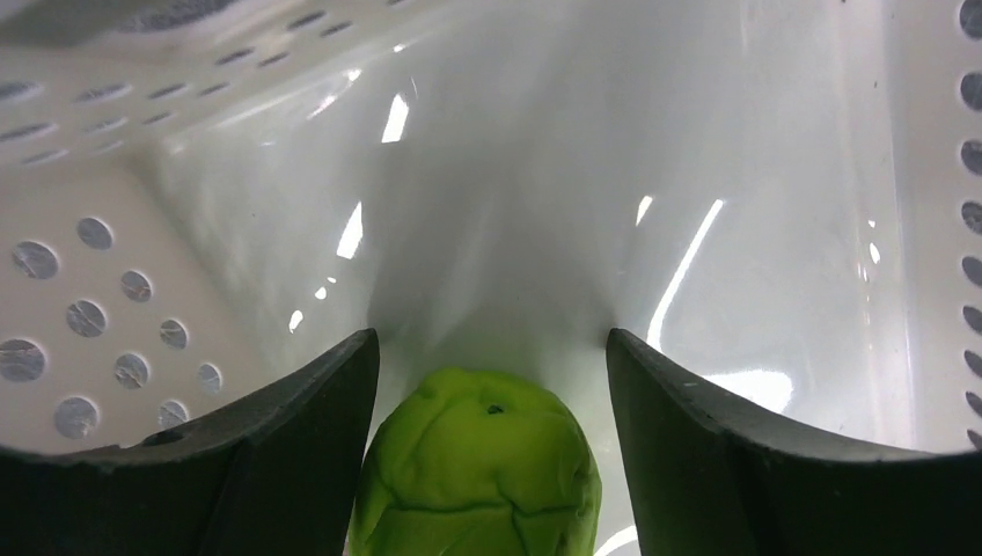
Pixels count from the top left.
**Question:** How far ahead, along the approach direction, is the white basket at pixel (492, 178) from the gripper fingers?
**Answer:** about 24 millimetres

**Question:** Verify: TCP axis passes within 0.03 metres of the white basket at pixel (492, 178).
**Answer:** no

